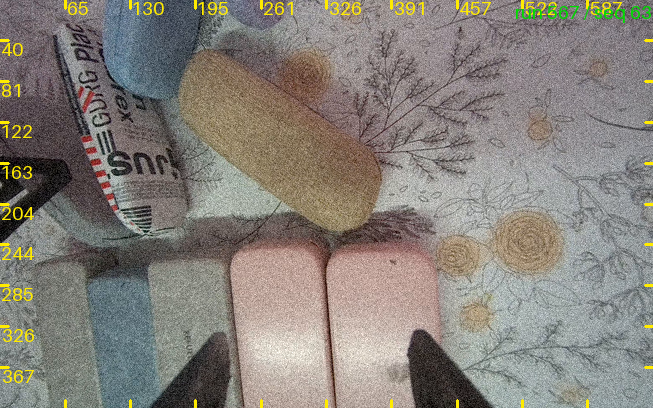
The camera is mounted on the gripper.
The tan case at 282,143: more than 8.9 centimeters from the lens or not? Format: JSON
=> {"answer": true}
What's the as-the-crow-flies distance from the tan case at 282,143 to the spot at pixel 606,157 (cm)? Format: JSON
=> {"answer_cm": 21.4}
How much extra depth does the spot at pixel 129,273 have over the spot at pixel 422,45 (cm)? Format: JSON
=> {"answer_cm": 3.3}
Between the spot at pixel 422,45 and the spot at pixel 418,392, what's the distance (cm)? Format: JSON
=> {"answer_cm": 19.1}
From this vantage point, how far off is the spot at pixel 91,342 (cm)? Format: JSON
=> {"answer_cm": 24.1}
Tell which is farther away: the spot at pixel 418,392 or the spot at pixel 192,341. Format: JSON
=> {"answer": "spot at pixel 192,341"}
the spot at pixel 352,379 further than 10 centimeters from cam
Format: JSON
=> {"answer": true}
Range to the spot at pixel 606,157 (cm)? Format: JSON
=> {"answer_cm": 19.1}
